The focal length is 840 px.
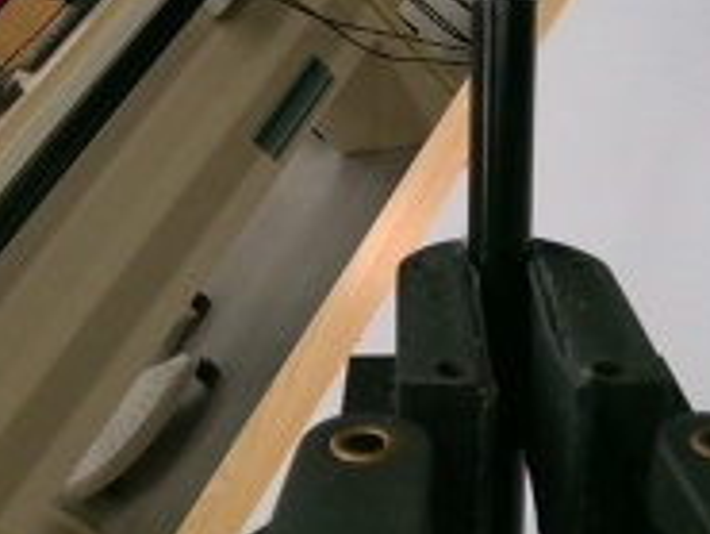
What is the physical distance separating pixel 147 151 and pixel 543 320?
1430 mm

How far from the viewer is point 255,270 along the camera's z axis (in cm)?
223.5

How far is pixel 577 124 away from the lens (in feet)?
1.388

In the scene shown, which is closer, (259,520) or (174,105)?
(259,520)

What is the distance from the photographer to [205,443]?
185.6cm

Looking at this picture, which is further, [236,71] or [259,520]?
[236,71]

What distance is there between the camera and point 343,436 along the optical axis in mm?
74

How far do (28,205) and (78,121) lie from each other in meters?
0.123

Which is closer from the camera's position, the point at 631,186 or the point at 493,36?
the point at 493,36

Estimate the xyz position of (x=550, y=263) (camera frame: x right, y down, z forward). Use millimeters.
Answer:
(24, 0, 100)

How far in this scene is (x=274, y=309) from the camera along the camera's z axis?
2.024m

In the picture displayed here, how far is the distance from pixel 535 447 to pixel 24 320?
1.387 m

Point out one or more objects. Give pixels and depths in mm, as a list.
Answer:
- rod (500, 94): 97 mm

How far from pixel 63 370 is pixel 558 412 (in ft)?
4.681

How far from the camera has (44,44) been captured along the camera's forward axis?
60.85 inches

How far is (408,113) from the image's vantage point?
191.3 centimetres

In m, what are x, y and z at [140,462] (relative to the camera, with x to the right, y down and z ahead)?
(-0.510, 0.468, 2.030)

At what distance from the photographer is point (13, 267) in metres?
1.348
